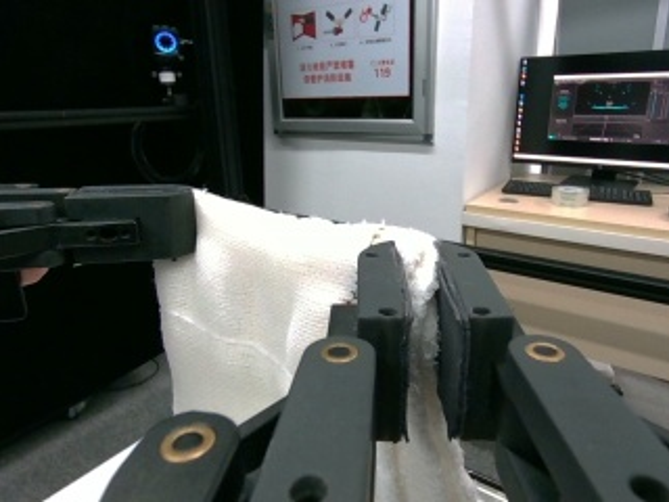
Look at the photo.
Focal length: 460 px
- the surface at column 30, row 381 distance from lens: 150 centimeters
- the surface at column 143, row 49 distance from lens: 137 centimeters
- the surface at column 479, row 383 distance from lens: 8 centimeters
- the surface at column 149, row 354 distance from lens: 180 centimeters
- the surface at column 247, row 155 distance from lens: 147 centimeters
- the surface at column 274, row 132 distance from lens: 168 centimeters
